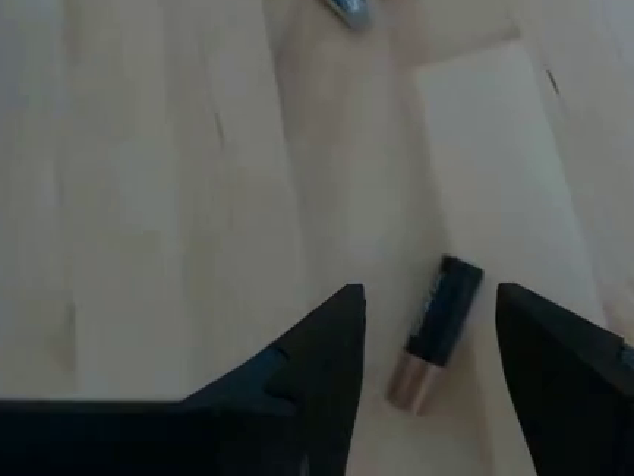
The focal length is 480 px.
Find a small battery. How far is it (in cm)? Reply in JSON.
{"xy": [434, 334], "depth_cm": 14.4}
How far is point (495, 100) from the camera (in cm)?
16.3
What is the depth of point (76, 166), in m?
0.19
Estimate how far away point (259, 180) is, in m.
0.17
